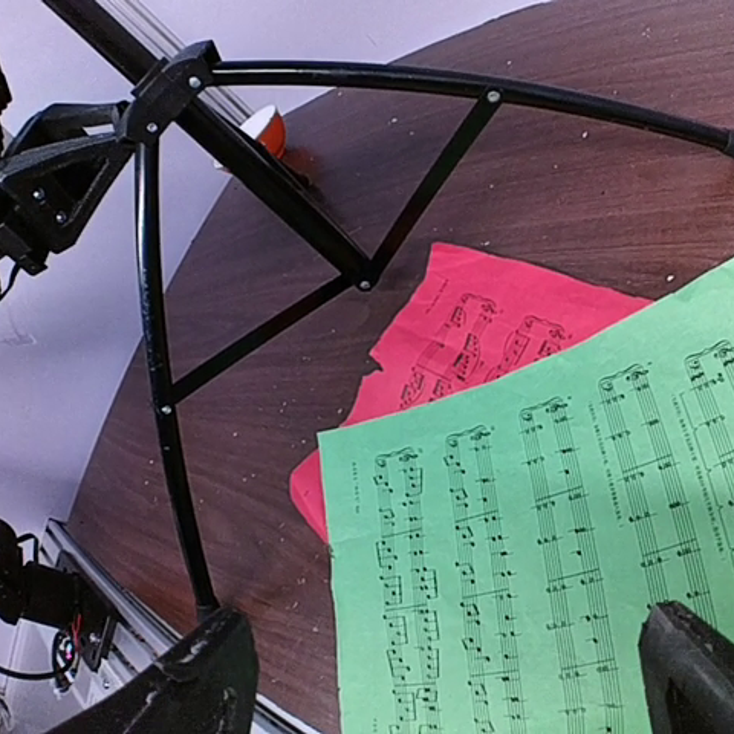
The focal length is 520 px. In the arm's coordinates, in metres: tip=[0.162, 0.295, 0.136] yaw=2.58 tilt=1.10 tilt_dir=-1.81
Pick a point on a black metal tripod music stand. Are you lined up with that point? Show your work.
Black metal tripod music stand: at (251, 164)
Going straight down, the gripper lands at: (610, 646)
Error right in the image ≈ -0.112 m
Error up in the image ≈ 0.233 m
Image right, in the arm's axes = (cos(yaw), sin(yaw)) = (cos(2.58), sin(2.58)) = (-0.846, 0.533)
Image up, in the arm's axes = (-sin(yaw), cos(yaw)) = (-0.533, -0.846)
Move = error right × image right + error up × image up = -0.112 × (-0.846, 0.533) + 0.233 × (-0.533, -0.846) = (-0.029, -0.257) m
Target = tip + move = (0.162, 0.295) + (-0.029, -0.257) = (0.133, 0.038) m
Distance to move = √((-0.029)² + (-0.257)²) = 0.259 m
Lined up (within 0.02 m)? 0.259 ≥ 0.02, so no
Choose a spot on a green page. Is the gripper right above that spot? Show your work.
Green page: at (716, 457)
Going straight down, the gripper lands at: (610, 646)
Error right in the image ≈ 0.058 m
Error up in the image ≈ 0.068 m
Image right, in the arm's axes = (cos(yaw), sin(yaw)) = (cos(2.58), sin(2.58)) = (-0.846, 0.533)
Image up, in the arm's axes = (-sin(yaw), cos(yaw)) = (-0.533, -0.846)
Move = error right × image right + error up × image up = 0.058 × (-0.846, 0.533) + 0.068 × (-0.533, -0.846) = (-0.085, -0.027) m
Target = tip + move = (0.162, 0.295) + (-0.085, -0.027) = (0.077, 0.268) m
Distance to move = √((-0.085)² + (-0.027)²) = 0.089 m
Lined up (within 0.02 m)? 0.089 ≥ 0.02, so no
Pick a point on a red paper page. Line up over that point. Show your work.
Red paper page: at (485, 314)
Going straight down, the gripper lands at: (610, 646)
Error right in the image ≈ -0.043 m
Error up in the image ≈ 0.185 m
Image right, in the arm's axes = (cos(yaw), sin(yaw)) = (cos(2.58), sin(2.58)) = (-0.846, 0.533)
Image up, in the arm's axes = (-sin(yaw), cos(yaw)) = (-0.533, -0.846)
Move = error right × image right + error up × image up = -0.043 × (-0.846, 0.533) + 0.185 × (-0.533, -0.846) = (-0.062, -0.179) m
Target = tip + move = (0.162, 0.295) + (-0.062, -0.179) = (0.100, 0.116) m
Distance to move = √((-0.062)² + (-0.179)²) = 0.189 m
Lined up before the move (within 0.02 m)? 0.189 ≥ 0.02, so no
